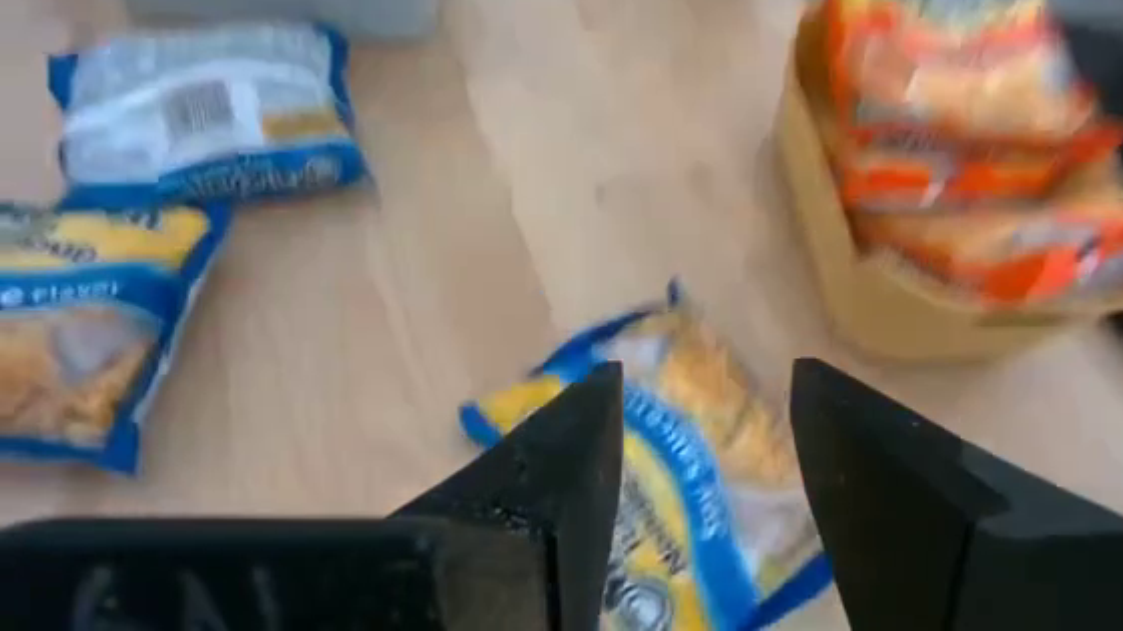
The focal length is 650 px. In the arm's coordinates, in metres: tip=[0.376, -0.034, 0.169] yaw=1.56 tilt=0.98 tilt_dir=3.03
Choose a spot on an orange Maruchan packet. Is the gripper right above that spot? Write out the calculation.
Orange Maruchan packet: pixel (1087, 247)
Where the gripper would land: (601, 576)
Gap right in the image ~ 0.189 m
Gap up in the image ~ 0.114 m
Image right, in the arm's axes = (cos(yaw), sin(yaw)) = (cos(1.56), sin(1.56)) = (0.011, 1.000)
Image up, in the arm's axes = (-sin(yaw), cos(yaw)) = (-1.000, 0.011)
Move = gap right * image right + gap up * image up = 0.189 * (0.011, 1.000) + 0.114 * (-1.000, 0.011) = (-0.112, 0.190) m
Target = tip + move = (0.376, -0.034) + (-0.112, 0.190) = (0.264, 0.156) m
Distance to move = sqrt((-0.112)**2 + 0.190**2) = 0.221 m
Lined up (within 0.02 m)? 0.221 >= 0.02, so no
